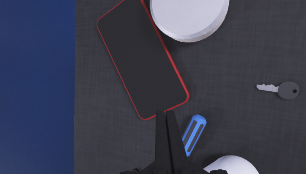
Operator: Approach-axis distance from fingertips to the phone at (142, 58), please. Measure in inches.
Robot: 5.1 in
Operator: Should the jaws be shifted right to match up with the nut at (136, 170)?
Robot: No
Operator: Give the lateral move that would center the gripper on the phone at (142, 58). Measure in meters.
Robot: 0.020 m left
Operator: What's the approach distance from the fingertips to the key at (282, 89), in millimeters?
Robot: 67 mm
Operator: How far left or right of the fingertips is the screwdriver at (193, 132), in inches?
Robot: 1.6 in right
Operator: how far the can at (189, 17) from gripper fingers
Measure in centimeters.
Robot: 11.9 cm
